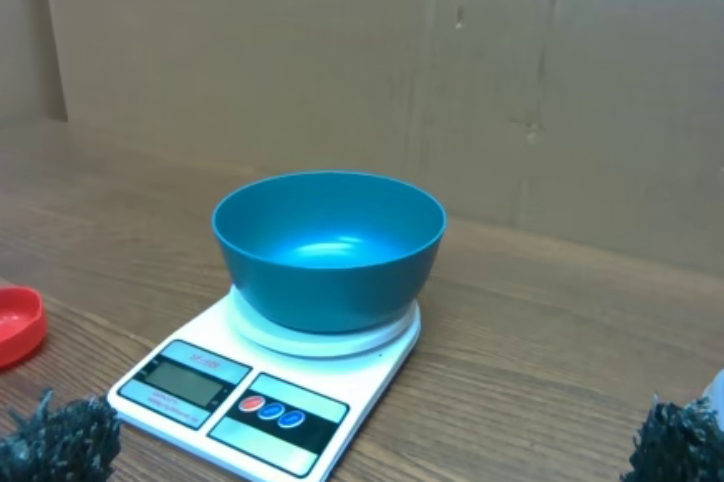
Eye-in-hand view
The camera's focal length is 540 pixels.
With the round blue bowl located at <328, 234> and the display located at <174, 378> compared, the object at the greater distance from the fingertips is the round blue bowl.
The way the round blue bowl located at <328, 234> must go, vertically in the frame, to land at the scale located at <255, 391> is down.
As viewed by the camera, the scale located at <255, 391> sits, relative to the gripper fingers, on the left.
